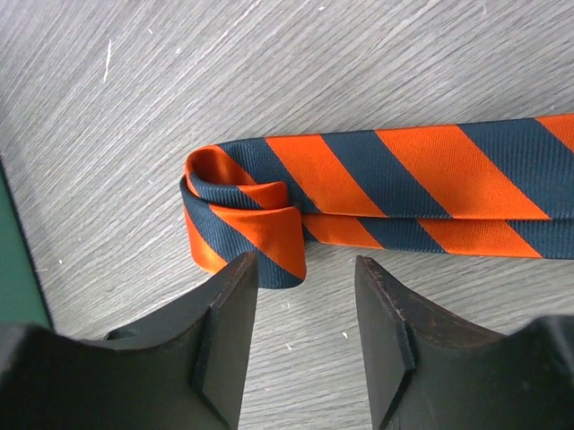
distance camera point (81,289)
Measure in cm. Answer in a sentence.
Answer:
The camera is separated from point (81,289) by 30.1 centimeters.
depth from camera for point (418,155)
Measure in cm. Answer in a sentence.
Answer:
Point (418,155) sits 14.1 centimeters from the camera.
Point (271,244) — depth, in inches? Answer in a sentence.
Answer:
Measured from the camera, point (271,244) is 6.3 inches away.
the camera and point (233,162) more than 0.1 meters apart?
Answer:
yes
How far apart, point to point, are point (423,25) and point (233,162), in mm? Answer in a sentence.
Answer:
Measured point to point, point (423,25) and point (233,162) are 99 millimeters apart.
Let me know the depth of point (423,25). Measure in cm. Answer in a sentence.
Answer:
Seen from the camera, point (423,25) lies at a depth of 14.5 centimeters.
